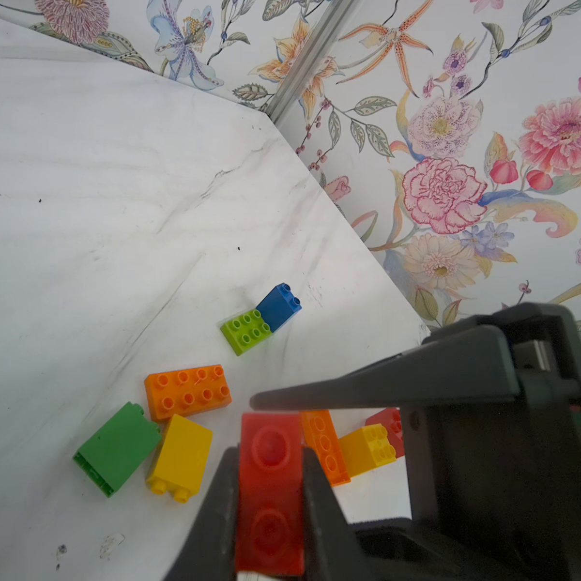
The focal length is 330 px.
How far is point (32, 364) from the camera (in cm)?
20.6
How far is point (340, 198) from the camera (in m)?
0.772
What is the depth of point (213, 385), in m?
0.263
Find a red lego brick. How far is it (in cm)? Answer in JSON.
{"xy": [270, 483], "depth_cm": 7.6}
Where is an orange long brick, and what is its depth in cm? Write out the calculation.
Pixel: (188, 390)
Edges: (147, 401), (227, 383)
Apparent size = √((227 − 147)² + (401 − 383)²) = 82 px
Actual size ≈ 6.3 cm
Distance from the camera = focal length × actual size / apparent size = 330 × 6.3 / 82 = 25.4 cm
